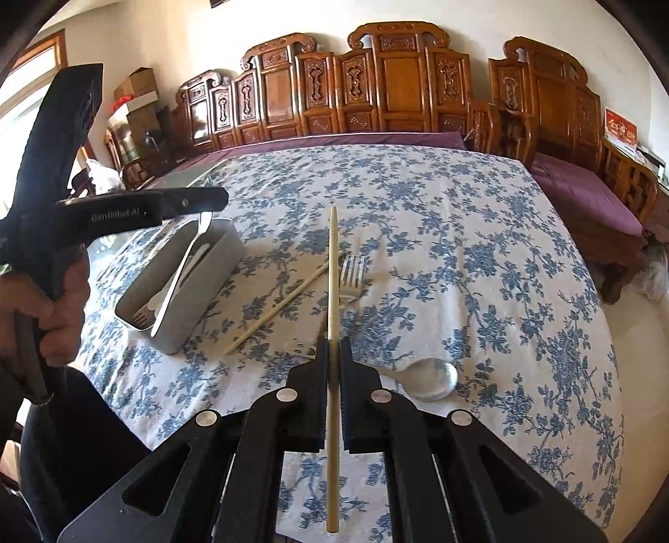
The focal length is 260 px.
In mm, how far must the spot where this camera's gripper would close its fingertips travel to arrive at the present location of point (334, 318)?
18

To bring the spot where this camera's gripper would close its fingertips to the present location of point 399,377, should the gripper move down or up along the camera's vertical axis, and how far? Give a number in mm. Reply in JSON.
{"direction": "down", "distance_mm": 49}

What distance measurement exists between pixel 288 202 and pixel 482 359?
0.406 metres

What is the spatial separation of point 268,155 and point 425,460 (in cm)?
85.6

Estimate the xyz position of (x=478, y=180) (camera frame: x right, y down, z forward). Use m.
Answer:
(0.304, -0.212, 0.446)

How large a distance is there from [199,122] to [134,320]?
72.67 inches

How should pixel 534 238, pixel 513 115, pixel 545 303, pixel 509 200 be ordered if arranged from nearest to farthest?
pixel 545 303 → pixel 534 238 → pixel 509 200 → pixel 513 115

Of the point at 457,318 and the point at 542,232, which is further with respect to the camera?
the point at 542,232

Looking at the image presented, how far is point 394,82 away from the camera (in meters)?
0.976

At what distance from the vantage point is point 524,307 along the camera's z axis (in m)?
0.235

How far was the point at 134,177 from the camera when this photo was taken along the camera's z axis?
1.363m

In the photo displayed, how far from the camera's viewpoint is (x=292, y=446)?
0.214 ft

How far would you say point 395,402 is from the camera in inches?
3.00

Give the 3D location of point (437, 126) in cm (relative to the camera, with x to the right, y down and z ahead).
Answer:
(51.8, -77.0, 103.2)

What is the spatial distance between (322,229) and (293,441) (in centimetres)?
34.9

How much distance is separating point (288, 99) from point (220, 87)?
22.70 inches

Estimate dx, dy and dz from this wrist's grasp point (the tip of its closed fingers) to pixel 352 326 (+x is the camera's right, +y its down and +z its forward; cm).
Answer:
(1.9, 0.9, 13.3)

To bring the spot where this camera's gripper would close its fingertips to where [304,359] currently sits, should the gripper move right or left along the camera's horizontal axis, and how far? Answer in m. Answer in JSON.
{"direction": "left", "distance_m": 0.029}

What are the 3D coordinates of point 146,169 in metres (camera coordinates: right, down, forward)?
(-1.404, -0.849, 1.425)

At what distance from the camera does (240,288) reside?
0.327 meters

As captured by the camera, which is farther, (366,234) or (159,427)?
(366,234)

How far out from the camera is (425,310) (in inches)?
10.27

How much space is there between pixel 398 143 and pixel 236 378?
3.532 ft

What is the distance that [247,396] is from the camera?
0.730ft

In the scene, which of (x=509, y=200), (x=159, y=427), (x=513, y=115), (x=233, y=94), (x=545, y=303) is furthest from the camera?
(x=233, y=94)

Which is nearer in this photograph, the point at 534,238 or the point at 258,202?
the point at 534,238

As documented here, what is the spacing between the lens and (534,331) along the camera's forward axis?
8.34 inches
